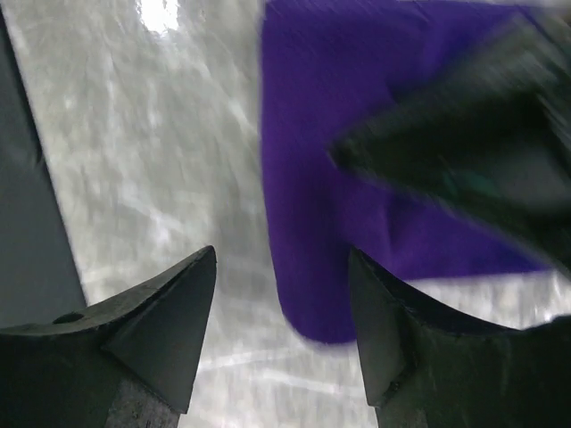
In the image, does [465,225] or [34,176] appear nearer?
[34,176]

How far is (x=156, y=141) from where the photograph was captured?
0.171m

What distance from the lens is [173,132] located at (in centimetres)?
17.0

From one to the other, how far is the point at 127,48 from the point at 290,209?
0.103 m

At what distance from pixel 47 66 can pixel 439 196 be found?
0.571 ft

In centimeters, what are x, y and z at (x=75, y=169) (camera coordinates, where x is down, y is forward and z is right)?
(-2.1, 17.2, -10.7)

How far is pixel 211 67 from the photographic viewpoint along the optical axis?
159 millimetres

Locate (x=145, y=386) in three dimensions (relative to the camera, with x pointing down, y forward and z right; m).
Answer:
(0.040, 0.080, -0.034)

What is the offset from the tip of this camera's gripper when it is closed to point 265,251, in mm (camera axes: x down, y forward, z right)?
(4, 55, -11)

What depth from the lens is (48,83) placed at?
15.5cm

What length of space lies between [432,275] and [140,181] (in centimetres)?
17.8

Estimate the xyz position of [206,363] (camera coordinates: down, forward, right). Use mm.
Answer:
(102, 236, -58)

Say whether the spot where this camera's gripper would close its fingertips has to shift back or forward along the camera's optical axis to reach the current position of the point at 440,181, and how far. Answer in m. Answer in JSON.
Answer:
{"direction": "back", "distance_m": 0.021}

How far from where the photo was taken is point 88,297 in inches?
8.03

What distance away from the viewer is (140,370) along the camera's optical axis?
7.8 centimetres

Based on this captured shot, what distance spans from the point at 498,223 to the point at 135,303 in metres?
0.120

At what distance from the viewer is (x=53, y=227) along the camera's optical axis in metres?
0.183

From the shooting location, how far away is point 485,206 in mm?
125

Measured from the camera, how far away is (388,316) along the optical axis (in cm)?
8.4

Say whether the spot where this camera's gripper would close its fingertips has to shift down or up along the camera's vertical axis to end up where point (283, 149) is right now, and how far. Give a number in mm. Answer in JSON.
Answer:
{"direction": "up", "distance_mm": 49}

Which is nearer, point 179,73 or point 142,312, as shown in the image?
point 142,312

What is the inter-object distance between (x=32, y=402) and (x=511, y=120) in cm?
12.5

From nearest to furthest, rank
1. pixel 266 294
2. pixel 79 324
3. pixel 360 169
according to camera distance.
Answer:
pixel 79 324
pixel 360 169
pixel 266 294

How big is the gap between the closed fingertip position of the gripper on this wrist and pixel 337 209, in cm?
4.7

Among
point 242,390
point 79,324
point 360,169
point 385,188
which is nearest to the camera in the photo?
point 79,324

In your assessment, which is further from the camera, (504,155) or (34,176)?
(34,176)

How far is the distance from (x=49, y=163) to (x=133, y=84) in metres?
0.058
